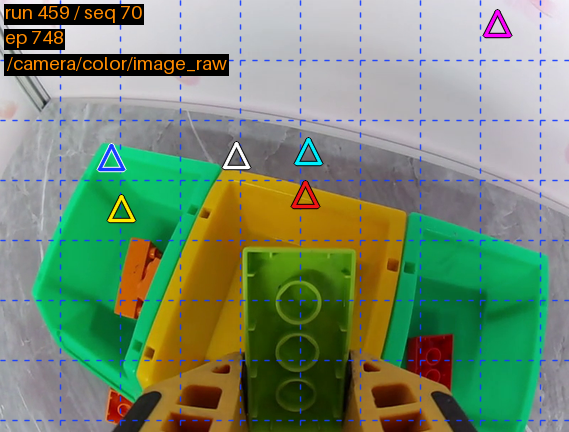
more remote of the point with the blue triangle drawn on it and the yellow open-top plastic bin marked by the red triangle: the point with the blue triangle drawn on it
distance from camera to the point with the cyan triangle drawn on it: 28.6 cm
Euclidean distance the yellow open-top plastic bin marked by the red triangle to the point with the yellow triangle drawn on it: 17.7 cm
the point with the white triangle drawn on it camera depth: 28.8 cm
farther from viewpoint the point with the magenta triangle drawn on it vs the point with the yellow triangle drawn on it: the point with the yellow triangle drawn on it
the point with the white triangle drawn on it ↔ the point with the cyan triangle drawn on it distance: 7.1 cm
